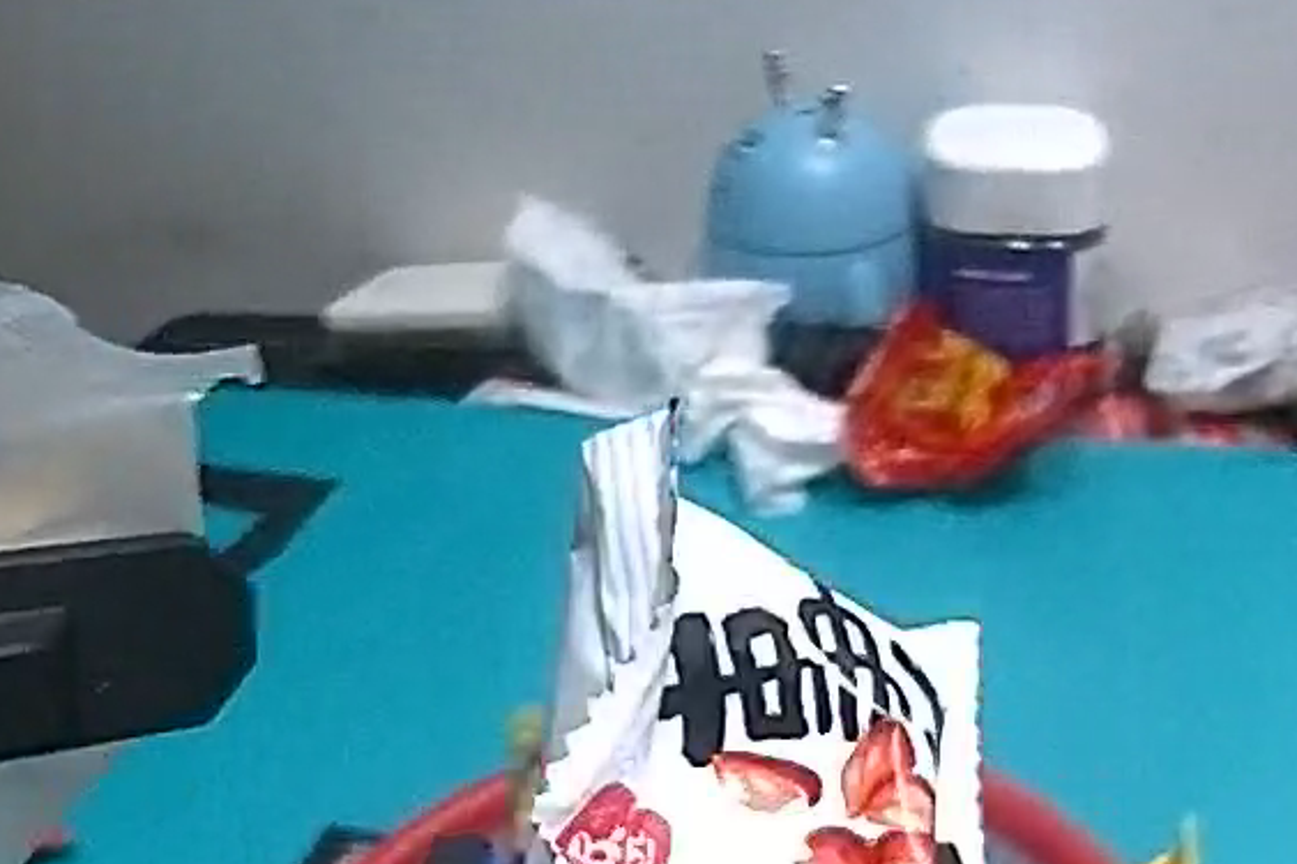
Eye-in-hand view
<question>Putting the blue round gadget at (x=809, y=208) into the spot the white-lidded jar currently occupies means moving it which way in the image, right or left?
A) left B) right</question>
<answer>B</answer>
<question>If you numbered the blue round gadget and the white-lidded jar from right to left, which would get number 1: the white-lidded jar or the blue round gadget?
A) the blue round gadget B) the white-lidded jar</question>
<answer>B</answer>
